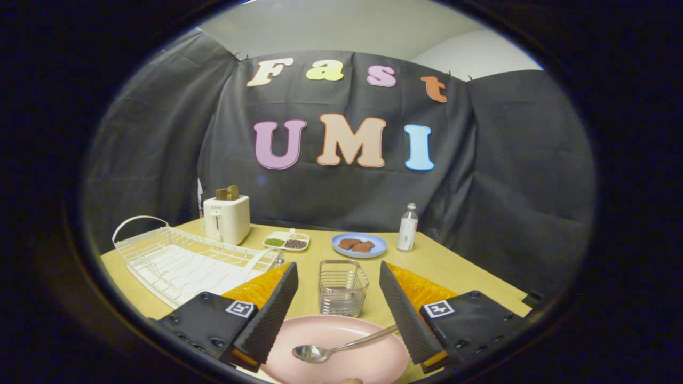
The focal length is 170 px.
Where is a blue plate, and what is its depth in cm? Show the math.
Position in the image: (340, 238)
Opposite edges: (332, 245), (387, 245)
Span in pixels = 387 − 332 = 55 px
Physical span ≈ 20.1 cm
Distance from the camera = focal length × physical span ÷ span in pixels = 170 × 20.1 ÷ 55 = 62.1 cm
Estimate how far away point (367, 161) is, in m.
0.884
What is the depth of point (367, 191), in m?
0.912
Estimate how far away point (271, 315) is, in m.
0.070
